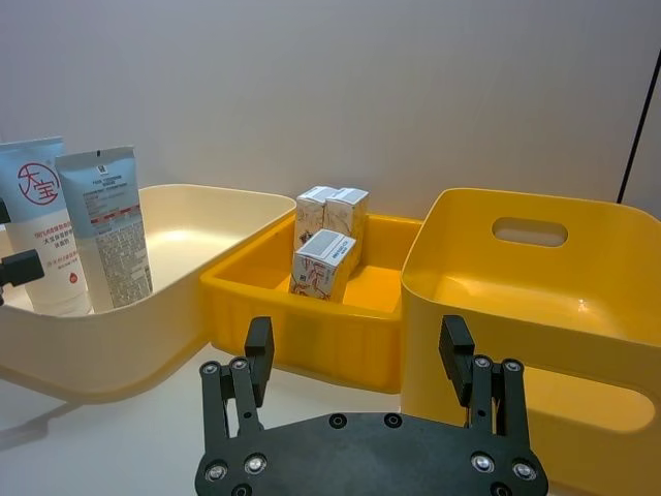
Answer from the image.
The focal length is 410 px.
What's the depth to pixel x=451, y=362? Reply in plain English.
Around 157 millimetres.
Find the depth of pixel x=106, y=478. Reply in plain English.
It's 254 millimetres away.
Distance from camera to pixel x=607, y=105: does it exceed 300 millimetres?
yes
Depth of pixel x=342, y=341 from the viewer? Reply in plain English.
That's 321 millimetres.
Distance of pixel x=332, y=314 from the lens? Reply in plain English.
Estimated at 305 millimetres.
